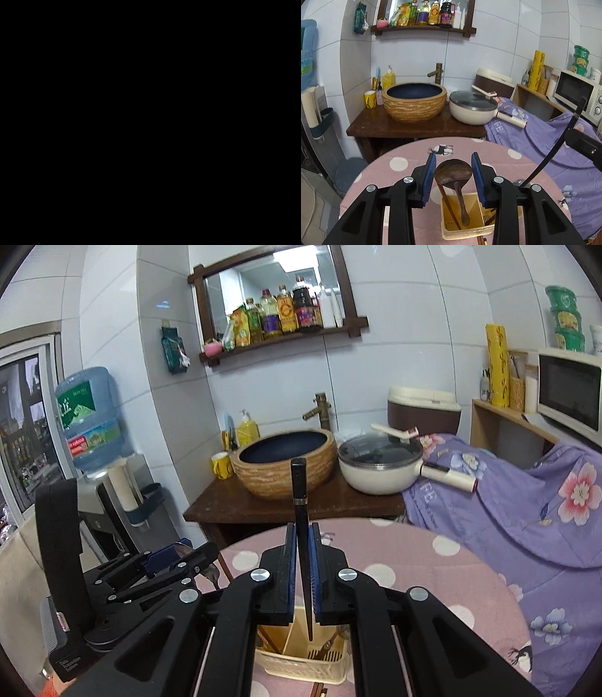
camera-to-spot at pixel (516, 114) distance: 666 mm
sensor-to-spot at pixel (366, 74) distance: 738 mm
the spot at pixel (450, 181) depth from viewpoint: 127 mm
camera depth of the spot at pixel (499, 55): 928 mm
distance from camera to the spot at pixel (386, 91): 658 mm
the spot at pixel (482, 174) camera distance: 85 mm
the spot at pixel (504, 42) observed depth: 866 mm
